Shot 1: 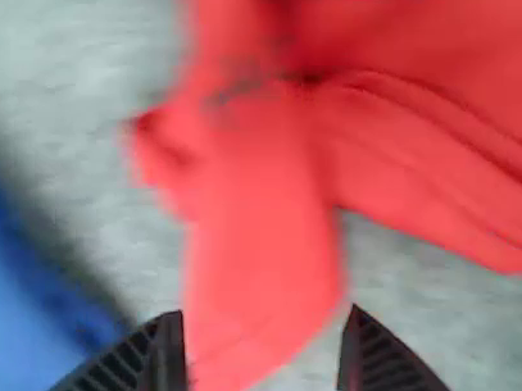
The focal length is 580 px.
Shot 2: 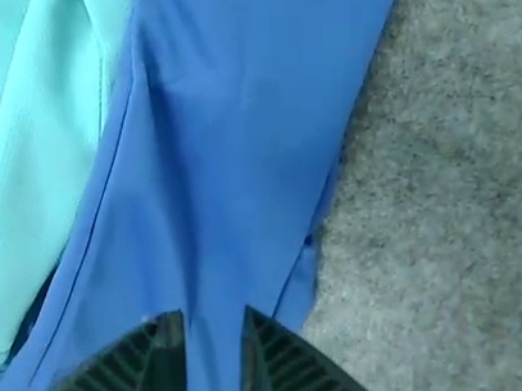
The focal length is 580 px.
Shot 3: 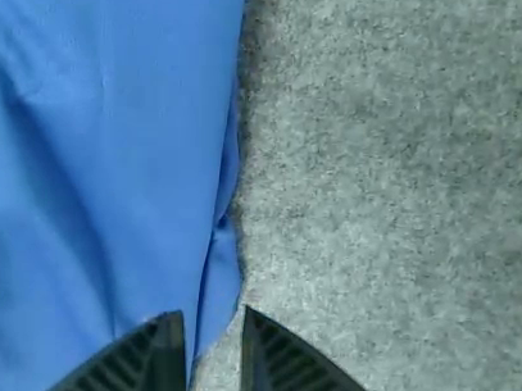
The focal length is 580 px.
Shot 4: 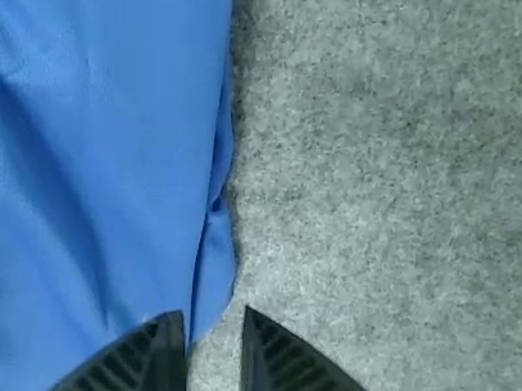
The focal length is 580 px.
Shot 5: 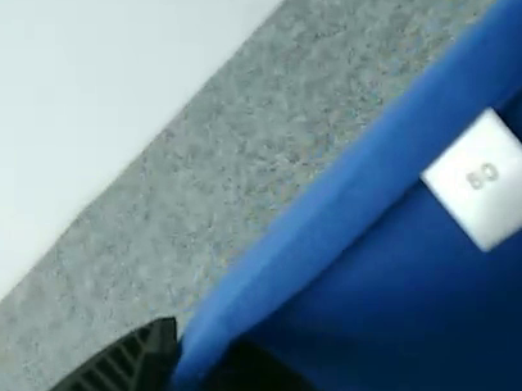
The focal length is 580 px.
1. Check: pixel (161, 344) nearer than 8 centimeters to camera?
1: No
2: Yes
1: No
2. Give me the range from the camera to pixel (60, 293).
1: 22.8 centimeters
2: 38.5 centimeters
2: 38.5 centimeters
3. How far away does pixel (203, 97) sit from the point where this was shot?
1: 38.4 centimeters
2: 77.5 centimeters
1: 38.4 centimeters
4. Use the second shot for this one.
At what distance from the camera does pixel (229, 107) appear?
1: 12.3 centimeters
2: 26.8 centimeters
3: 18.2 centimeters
3: 18.2 centimeters
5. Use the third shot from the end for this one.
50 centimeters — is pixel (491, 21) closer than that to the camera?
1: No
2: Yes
2: Yes
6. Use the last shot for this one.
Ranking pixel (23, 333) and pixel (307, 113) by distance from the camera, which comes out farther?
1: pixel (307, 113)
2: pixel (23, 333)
2: pixel (23, 333)
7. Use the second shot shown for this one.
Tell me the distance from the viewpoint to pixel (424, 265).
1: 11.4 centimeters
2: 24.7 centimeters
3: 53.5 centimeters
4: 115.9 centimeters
2: 24.7 centimeters
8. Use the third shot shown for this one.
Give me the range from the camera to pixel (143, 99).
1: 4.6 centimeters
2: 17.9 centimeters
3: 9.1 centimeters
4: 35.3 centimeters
2: 17.9 centimeters
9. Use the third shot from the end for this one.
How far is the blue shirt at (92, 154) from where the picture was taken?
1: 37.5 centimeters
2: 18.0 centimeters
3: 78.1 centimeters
2: 18.0 centimeters
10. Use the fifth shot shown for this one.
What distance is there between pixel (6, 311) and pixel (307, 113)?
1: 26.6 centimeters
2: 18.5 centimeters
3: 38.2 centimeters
1: 26.6 centimeters
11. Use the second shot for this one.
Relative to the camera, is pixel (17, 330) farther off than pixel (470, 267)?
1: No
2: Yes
1: No
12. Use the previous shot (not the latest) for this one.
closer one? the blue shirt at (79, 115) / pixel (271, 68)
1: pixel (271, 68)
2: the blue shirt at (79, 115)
2: the blue shirt at (79, 115)
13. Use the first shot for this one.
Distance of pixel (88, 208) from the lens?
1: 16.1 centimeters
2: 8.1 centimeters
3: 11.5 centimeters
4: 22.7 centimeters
4: 22.7 centimeters
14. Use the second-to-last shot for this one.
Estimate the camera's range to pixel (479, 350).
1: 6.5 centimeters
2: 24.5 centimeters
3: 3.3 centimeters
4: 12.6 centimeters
2: 24.5 centimeters
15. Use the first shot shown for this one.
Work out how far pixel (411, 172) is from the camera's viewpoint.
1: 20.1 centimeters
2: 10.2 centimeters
1: 20.1 centimeters
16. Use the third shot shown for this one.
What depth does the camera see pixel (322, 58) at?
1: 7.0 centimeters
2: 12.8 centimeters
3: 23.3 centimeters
3: 23.3 centimeters
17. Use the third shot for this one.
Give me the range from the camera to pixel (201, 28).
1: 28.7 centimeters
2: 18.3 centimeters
2: 18.3 centimeters
